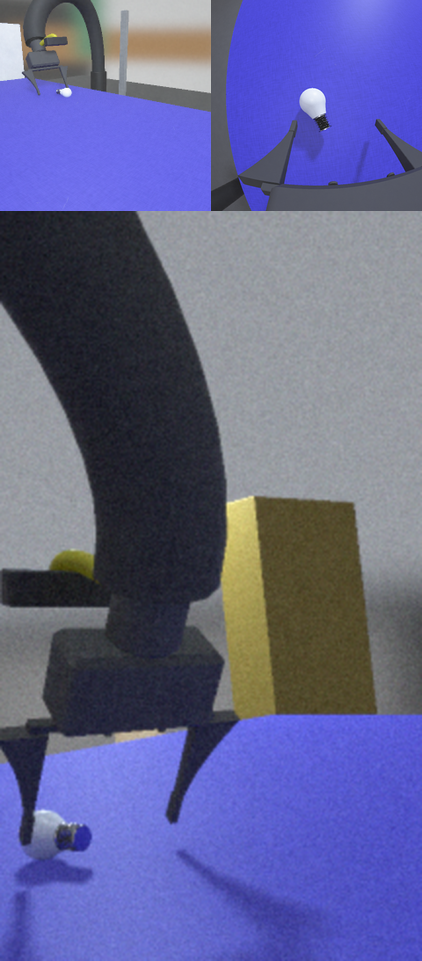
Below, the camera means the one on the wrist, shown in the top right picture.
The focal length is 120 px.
**Question:** Does the gap between the lens and the bulb at pixel (x=315, y=107) exceed 10 cm?
[A] No
[B] Yes
**Answer:** B

**Question:** Does the gap between the lens and the spot at pixel (x=356, y=85) exceed 10 cm?
[A] No
[B] Yes
**Answer:** B

**Question:** Does the gap between the lens and the spot at pixel (x=405, y=96) exceed 10 cm?
[A] No
[B] Yes
**Answer:** B

**Question:** Does the gap between the lens and the spot at pixel (x=403, y=60) exceed 8 cm?
[A] No
[B] Yes
**Answer:** B

**Question:** Does the gap between the lens and the spot at pixel (x=374, y=44) exceed 9 cm?
[A] No
[B] Yes
**Answer:** B

**Question:** Does the gap between the lens and the spot at pixel (x=211, y=65) exceed 50 cm?
[A] Yes
[B] No
**Answer:** A

**Question:** From where this photo was taken, how far away is the spot at pixel (x=294, y=115)?
[A] 16 cm
[B] 11 cm
[C] 5 cm
[D] 8 cm
**Answer:** A

